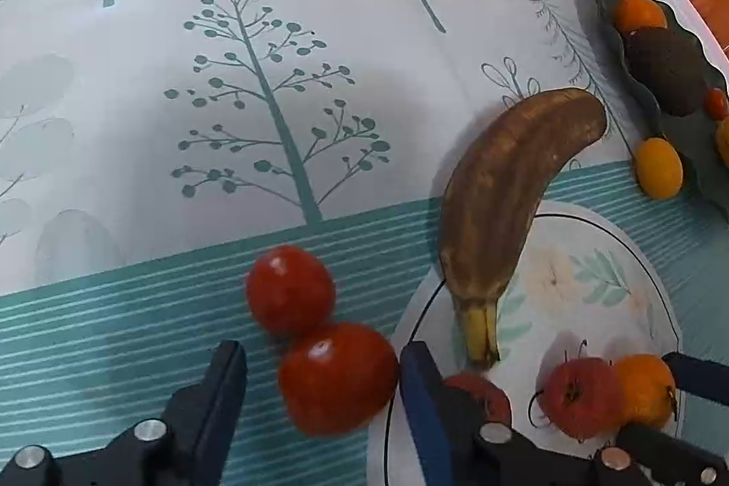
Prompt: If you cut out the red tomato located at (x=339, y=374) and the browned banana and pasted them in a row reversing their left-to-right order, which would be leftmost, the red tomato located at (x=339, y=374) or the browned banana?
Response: the browned banana

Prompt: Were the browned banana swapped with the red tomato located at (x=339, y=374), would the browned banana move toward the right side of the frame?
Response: no

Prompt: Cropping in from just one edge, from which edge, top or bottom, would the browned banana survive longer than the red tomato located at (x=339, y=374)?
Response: bottom

